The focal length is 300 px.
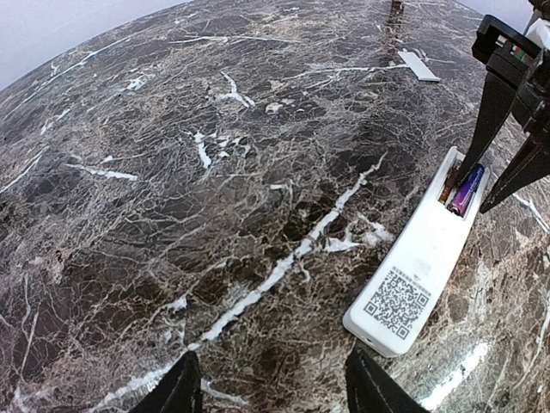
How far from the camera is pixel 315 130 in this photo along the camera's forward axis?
22.0 centimetres

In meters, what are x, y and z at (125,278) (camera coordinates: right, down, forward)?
(-0.087, 0.043, 0.161)

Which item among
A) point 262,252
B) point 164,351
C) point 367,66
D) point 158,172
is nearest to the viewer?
point 164,351

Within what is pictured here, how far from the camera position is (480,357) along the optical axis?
0.402ft

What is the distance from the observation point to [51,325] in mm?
143

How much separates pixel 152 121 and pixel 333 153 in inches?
6.11

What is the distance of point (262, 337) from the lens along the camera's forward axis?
0.141 metres

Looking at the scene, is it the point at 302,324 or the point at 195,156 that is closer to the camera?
the point at 302,324

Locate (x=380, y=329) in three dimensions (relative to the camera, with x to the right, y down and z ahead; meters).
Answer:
(0.051, 0.055, 0.120)

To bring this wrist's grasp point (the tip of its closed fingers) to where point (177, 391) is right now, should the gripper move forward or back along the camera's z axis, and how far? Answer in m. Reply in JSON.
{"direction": "back", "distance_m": 0.026}

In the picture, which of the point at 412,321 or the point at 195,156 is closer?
the point at 412,321

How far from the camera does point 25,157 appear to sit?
23.0 cm

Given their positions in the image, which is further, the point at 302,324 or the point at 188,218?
the point at 188,218

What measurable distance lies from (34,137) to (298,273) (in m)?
0.308

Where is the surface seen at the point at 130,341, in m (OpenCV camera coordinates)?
(-0.077, 0.074, 0.140)

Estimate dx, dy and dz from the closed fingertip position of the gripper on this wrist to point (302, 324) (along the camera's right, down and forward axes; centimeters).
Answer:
(1.6, 0.7, 5.2)

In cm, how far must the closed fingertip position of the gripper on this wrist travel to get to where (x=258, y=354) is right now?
4.9

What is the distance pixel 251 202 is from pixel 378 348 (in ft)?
0.372

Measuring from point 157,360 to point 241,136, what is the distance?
164mm

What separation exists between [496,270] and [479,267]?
0.049 feet

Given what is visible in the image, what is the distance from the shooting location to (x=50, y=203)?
0.195m

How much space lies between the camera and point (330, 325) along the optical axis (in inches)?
5.63

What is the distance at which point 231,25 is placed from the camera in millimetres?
343

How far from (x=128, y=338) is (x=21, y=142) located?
0.267 m

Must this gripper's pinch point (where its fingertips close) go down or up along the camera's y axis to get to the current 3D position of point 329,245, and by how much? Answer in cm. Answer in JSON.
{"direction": "up", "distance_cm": 3.2}

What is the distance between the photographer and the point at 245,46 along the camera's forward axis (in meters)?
0.304

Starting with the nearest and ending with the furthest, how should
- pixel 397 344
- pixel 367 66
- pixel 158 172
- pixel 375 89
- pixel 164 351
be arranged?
pixel 397 344 < pixel 164 351 < pixel 158 172 < pixel 375 89 < pixel 367 66
